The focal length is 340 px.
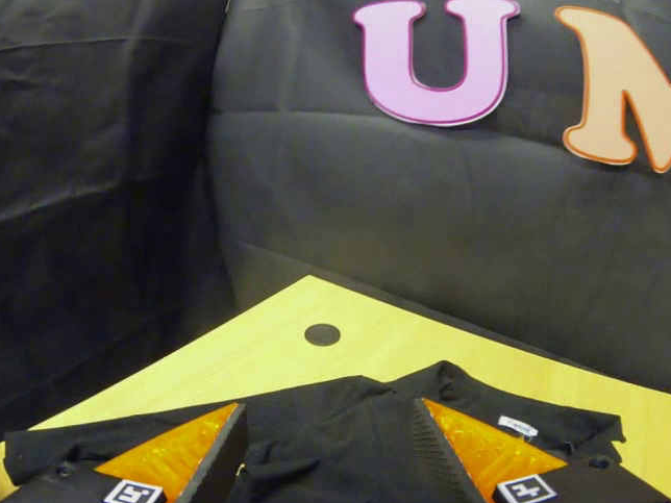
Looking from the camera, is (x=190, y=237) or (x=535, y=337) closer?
(x=535, y=337)

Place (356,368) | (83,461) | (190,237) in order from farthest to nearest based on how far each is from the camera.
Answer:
(190,237), (356,368), (83,461)

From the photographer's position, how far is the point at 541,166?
1.447ft

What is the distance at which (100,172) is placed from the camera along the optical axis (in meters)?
0.58

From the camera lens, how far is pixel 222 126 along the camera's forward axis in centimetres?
79.3

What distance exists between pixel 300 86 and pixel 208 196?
423 mm

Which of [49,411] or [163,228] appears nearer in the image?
[49,411]

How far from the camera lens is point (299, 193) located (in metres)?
0.72

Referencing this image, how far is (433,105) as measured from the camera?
514 millimetres

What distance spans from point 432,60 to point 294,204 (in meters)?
0.44

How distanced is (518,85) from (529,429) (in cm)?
53.7

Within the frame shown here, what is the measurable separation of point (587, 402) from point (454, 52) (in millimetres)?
629

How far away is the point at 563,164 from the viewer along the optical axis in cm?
41.8

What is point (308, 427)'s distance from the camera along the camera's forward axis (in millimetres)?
305

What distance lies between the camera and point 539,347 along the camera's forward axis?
1.638 ft

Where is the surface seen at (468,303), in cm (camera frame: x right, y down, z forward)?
(23.5, 9.7, 56.8)

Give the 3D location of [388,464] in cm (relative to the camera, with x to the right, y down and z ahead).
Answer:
(5.3, 22.4, 26.1)

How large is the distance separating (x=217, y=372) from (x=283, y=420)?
12.8cm

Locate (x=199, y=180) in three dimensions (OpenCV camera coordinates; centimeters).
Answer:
(-34.9, -22.1, 83.5)

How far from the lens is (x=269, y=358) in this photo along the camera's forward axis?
428 millimetres

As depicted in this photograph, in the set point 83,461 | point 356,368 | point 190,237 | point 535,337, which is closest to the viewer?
point 83,461

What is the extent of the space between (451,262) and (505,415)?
1.030 feet

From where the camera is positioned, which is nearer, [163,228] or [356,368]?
[356,368]
